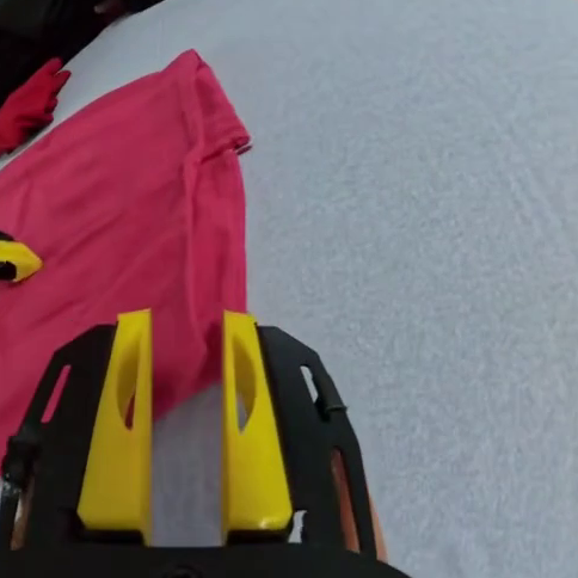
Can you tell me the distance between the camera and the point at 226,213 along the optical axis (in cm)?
25.0

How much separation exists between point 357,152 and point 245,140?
9.7 centimetres

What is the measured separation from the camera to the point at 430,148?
24.3 centimetres

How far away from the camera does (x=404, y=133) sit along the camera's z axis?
25.3 centimetres

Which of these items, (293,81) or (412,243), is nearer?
(412,243)

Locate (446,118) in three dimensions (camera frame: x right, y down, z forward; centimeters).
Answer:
(13.6, -13.8, 25.0)

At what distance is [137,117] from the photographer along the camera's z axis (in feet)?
1.081

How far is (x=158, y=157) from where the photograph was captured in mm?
291

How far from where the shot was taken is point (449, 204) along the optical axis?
0.733 ft

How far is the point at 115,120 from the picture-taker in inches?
13.37

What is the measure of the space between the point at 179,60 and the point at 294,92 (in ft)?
0.569

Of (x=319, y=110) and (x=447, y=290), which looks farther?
(x=319, y=110)

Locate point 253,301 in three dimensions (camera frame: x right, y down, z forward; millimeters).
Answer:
(-24, 8, 227)

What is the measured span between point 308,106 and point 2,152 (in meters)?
0.573

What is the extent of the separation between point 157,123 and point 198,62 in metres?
0.105

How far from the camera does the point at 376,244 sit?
0.224m

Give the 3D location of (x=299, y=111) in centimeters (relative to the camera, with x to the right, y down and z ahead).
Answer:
(1.7, -16.0, 28.7)

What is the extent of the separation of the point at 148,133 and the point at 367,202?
235mm

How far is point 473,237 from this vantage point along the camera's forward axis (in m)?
0.212

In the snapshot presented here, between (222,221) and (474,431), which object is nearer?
(474,431)

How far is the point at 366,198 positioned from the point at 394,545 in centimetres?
22.0
